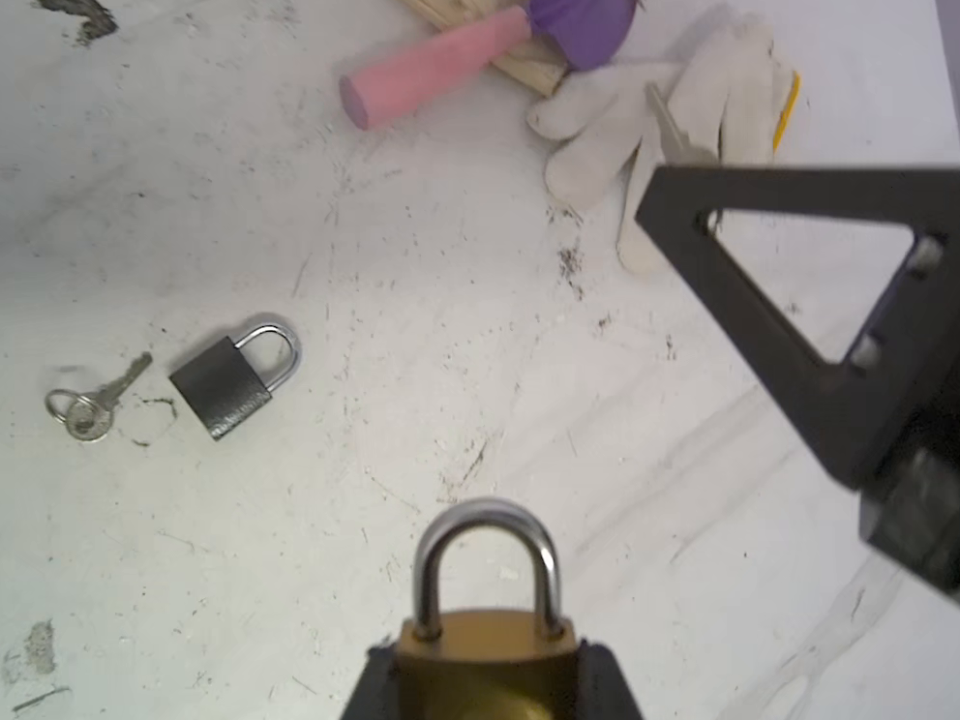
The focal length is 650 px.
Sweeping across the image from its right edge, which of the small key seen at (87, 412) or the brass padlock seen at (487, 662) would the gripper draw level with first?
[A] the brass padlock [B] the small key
A
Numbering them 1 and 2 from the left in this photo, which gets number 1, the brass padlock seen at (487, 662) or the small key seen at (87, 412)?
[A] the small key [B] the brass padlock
A
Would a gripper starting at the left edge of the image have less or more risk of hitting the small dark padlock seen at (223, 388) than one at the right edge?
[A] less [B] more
B
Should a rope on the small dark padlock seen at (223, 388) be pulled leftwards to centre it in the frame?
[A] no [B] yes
A
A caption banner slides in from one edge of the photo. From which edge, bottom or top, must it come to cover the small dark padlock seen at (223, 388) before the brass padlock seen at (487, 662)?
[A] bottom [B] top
B
